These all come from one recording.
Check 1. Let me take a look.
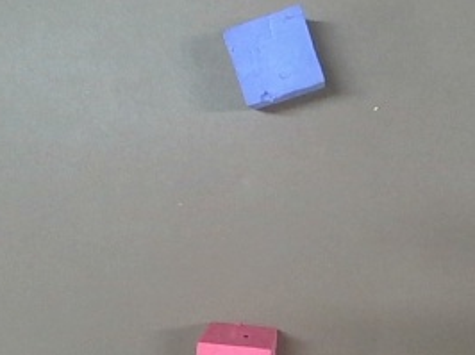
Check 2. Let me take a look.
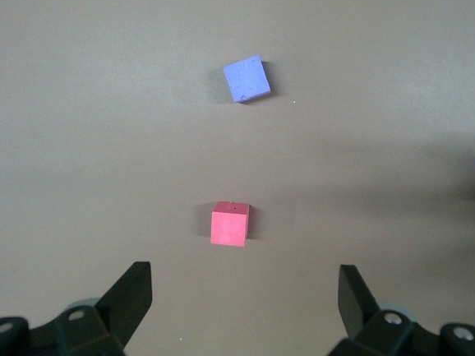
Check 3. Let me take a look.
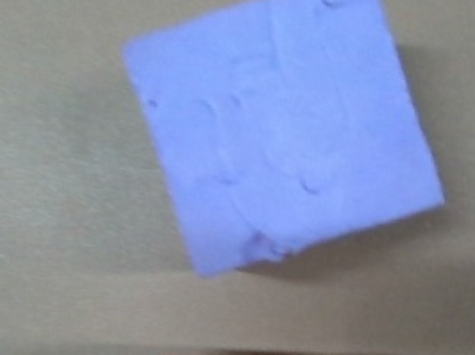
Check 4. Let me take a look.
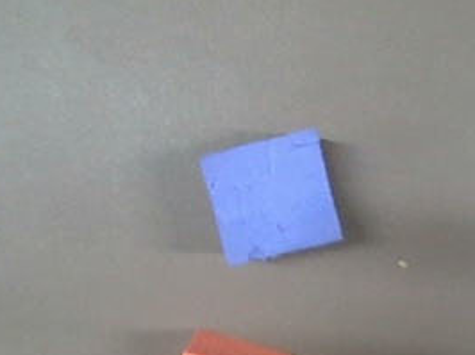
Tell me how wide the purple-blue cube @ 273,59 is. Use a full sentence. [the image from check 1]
The span of the purple-blue cube @ 273,59 from edge to edge is 6.2 centimeters.
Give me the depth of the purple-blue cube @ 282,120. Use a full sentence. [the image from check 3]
The purple-blue cube @ 282,120 sits 16.0 centimeters from the camera.
